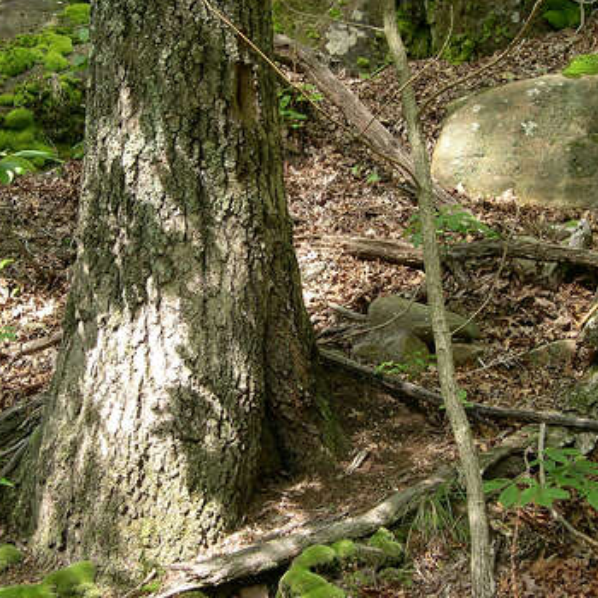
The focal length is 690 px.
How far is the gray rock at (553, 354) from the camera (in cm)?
420.3
